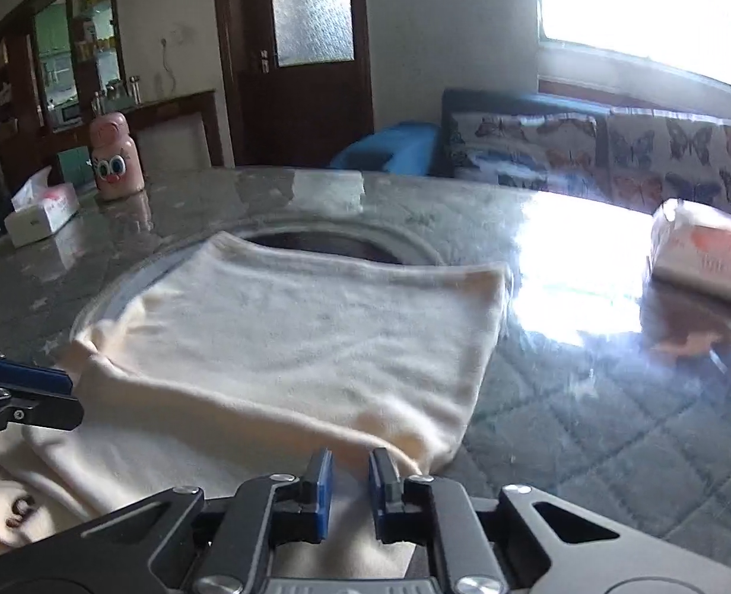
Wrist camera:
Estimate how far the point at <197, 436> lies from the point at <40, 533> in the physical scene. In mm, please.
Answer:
95
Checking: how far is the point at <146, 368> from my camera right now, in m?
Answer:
0.267
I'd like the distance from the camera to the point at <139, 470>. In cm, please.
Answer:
17.9
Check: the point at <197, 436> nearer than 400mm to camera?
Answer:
Yep.
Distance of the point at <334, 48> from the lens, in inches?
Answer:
86.6
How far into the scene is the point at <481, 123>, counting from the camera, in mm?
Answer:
1665
